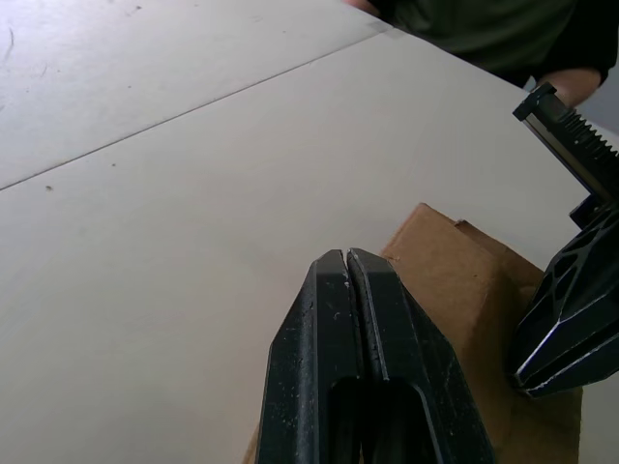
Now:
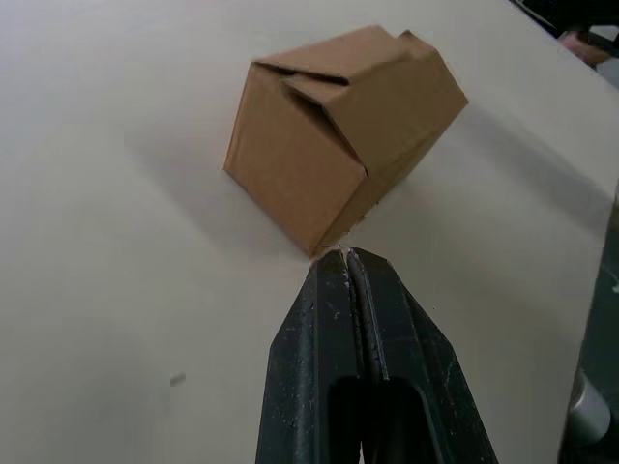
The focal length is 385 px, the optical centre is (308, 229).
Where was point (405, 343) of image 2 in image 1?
on the gripper
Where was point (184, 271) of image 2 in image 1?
out of view
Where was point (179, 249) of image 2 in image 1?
out of view
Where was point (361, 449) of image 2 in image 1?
on the gripper
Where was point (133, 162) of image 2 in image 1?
out of view
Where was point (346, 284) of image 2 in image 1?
on the gripper
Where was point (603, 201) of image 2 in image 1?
out of view
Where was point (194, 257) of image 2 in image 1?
out of view
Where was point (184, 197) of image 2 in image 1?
out of view
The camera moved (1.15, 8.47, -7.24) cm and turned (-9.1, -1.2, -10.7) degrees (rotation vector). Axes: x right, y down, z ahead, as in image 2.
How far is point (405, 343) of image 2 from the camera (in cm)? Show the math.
Match in image 1: it moves with the camera, so can't triangulate
Depth by eye: about 6.1 cm
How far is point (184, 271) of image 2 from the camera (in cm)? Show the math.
Match in image 1: out of view, so can't triangulate
Depth by eye: about 16.3 cm
